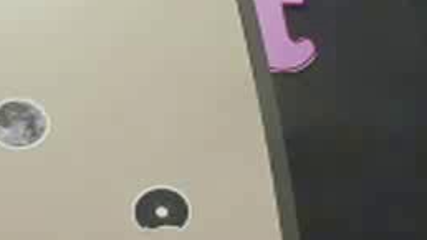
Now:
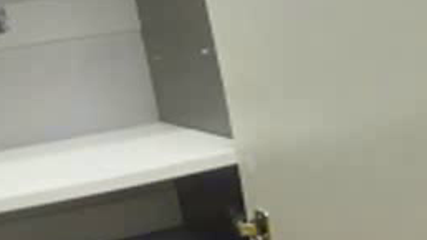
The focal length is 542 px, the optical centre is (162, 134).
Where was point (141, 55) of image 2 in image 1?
out of view
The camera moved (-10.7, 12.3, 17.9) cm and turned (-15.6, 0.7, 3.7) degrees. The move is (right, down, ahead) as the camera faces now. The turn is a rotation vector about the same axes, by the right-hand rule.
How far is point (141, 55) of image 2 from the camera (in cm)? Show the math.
Same point in image 1: out of view, so can't triangulate
Depth by eye ~ 80.0 cm
